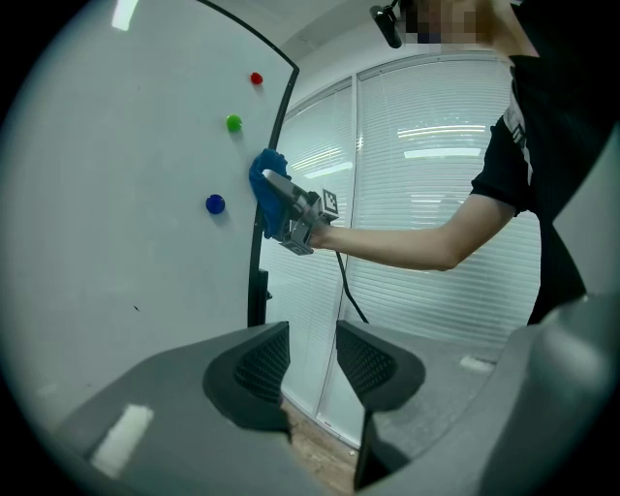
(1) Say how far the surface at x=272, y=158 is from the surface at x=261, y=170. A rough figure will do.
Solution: 4 cm
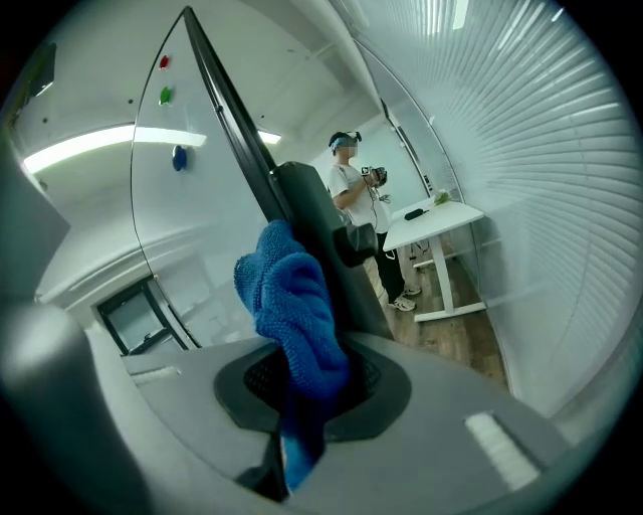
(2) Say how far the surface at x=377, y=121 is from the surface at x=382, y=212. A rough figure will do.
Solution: 215 cm
